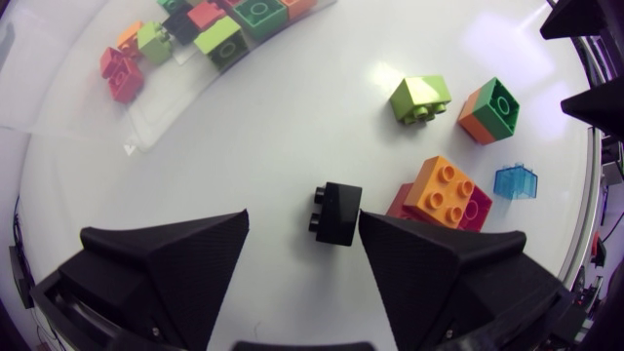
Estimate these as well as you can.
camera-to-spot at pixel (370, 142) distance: 6 inches
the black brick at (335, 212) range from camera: 4 inches
